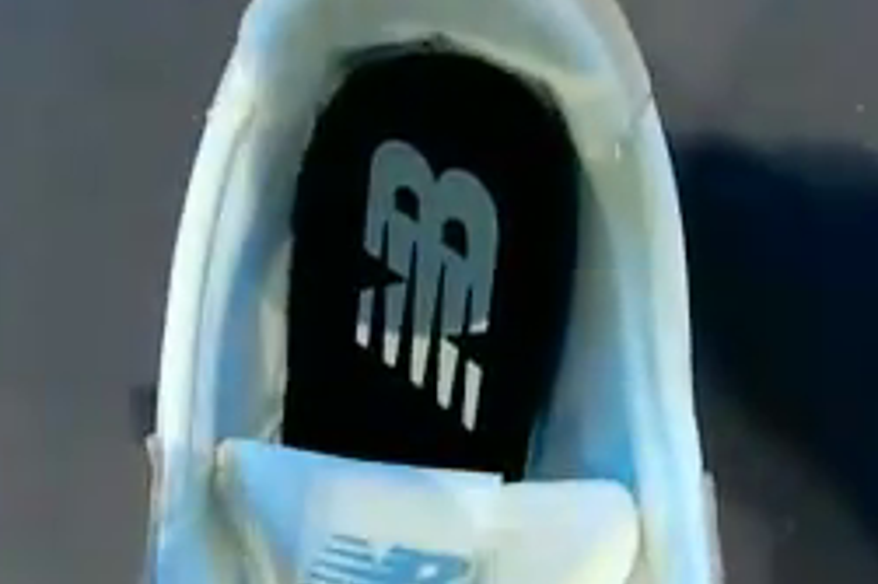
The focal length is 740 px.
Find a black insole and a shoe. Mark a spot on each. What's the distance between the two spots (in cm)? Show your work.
Black insole: at (435, 208), depth: about 14.9 cm
Shoe: at (348, 257), depth: about 15.5 cm
Offset across the image: about 2.0 cm
Depth offset = 15.5 - 14.9 = 0.6 cm
Distance = sqrt(offset across the image^2 + depth offset^2) = sqrt(2.0^2 + 0.6^2) = 2.1 cm
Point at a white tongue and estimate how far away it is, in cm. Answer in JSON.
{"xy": [397, 582], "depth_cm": 12.0}
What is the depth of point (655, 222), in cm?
10.3
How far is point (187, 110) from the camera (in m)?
0.195
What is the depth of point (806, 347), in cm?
18.4
